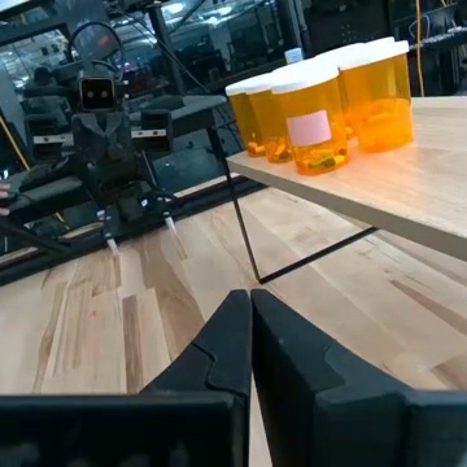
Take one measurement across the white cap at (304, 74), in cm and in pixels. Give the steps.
True size ≈ 4.0 cm
Opposite edges: (273, 84), (334, 66)
Size in pixels = √((334 − 273)² + (84 − 66)²) = 64 px
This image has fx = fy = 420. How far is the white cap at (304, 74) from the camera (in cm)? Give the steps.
Distance = focal length × true size / size in pixels = 420 × 4.0 / 64 = 26.2 cm
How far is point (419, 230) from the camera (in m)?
0.19
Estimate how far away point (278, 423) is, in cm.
7.7
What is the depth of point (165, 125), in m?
0.60
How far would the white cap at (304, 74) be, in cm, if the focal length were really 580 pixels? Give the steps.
Distance = focal length × true size / size in pixels = 580 × 4.0 / 64 = 36.2 cm
